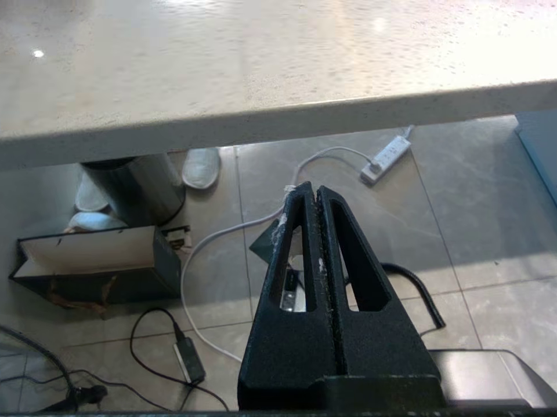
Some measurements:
- How far off is the spot at pixel (x=530, y=165) from whoever took this picture? Use a full sentence.
- The spot at pixel (x=530, y=165) is at a depth of 1298 mm.
- Along the viewing direction, how far away is the spot at pixel (x=520, y=131)? Use a full sentence.
- From the lens, the spot at pixel (x=520, y=131) is about 1331 mm away.
- Camera-to-spot at pixel (x=217, y=353) range? Use a full sentence.
- Relative to the camera, the spot at pixel (x=217, y=353) sits at a depth of 1017 mm.
- closer one? the spot at pixel (x=476, y=30) / the spot at pixel (x=463, y=315)
Use a full sentence.
- The nearer to the camera, of the spot at pixel (x=476, y=30) and the spot at pixel (x=463, y=315), is the spot at pixel (x=476, y=30).
